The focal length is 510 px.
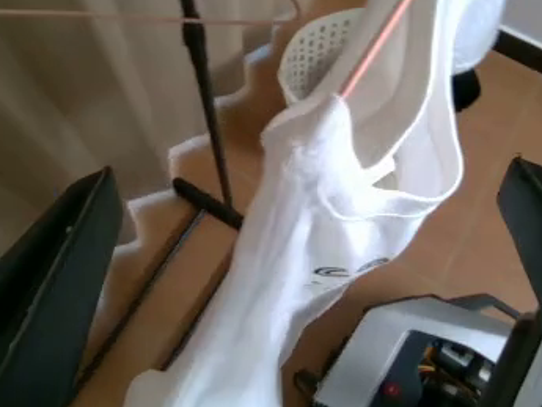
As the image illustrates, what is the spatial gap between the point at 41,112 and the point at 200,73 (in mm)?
306

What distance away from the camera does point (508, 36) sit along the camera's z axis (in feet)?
5.362

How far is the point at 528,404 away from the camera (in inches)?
17.38

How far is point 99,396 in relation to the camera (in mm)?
1332

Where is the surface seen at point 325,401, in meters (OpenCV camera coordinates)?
(0.113, 0.405, 1.046)

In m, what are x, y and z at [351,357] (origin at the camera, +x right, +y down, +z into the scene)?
(0.172, 0.329, 1.091)

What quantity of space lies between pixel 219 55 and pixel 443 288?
89.3 cm

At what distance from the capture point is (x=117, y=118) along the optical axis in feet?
3.661

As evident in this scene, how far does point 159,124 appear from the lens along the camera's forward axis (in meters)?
1.399

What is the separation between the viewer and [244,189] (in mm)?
1527

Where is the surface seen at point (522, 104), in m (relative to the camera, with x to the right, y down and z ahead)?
(0.806, -0.318, 1.627)

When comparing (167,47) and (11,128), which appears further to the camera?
(167,47)

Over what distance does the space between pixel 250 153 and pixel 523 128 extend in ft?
2.820

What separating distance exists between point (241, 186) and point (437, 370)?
2.428 feet

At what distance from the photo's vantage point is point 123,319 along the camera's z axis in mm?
1394

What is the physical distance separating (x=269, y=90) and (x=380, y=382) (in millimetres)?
973

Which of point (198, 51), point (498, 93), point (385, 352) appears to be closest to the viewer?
point (198, 51)

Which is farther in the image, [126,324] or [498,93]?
[498,93]

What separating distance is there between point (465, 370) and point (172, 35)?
1.001 m

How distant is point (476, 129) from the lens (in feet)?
5.242

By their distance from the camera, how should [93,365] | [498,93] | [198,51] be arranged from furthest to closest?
[498,93], [93,365], [198,51]

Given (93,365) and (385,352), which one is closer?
(385,352)

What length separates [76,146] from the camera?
106.9 centimetres
